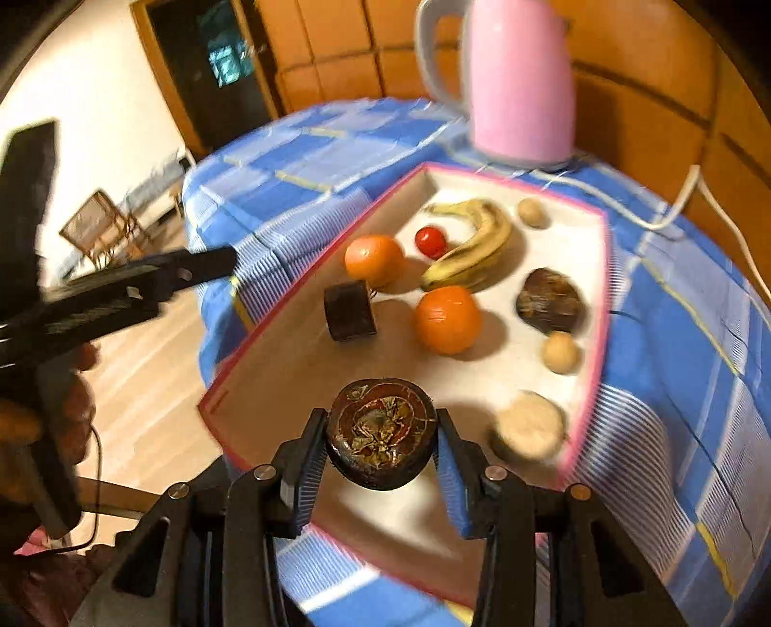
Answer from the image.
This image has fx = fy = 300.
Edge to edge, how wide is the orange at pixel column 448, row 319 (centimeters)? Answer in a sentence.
Side to side, the width of the orange at pixel column 448, row 319 is about 3.6 centimeters.
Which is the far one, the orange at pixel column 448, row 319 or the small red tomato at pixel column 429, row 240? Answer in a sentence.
In this photo, of the orange at pixel column 448, row 319 and the small red tomato at pixel column 429, row 240, the more distant one is the small red tomato.
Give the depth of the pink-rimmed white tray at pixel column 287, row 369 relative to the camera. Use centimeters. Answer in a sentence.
The estimated depth of the pink-rimmed white tray at pixel column 287, row 369 from the camera is 18.7 centimeters.
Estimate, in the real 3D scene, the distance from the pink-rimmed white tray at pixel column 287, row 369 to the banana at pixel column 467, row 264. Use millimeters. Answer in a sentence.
The direct distance between the pink-rimmed white tray at pixel column 287, row 369 and the banana at pixel column 467, row 264 works out to 134 millimeters.
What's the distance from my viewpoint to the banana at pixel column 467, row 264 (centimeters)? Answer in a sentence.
The banana at pixel column 467, row 264 appears at a camera distance of 18.0 centimeters.
